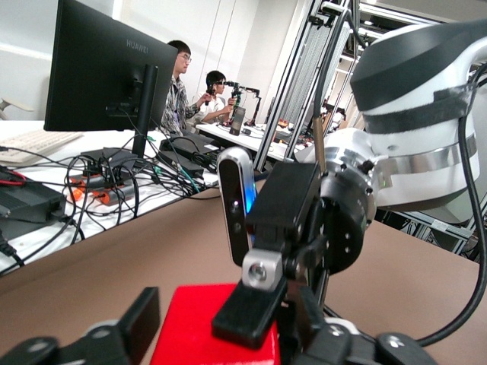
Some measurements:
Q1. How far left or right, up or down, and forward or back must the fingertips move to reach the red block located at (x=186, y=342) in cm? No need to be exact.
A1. 2 to the left / 0 down / 4 back

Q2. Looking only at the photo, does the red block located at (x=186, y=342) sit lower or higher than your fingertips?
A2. lower

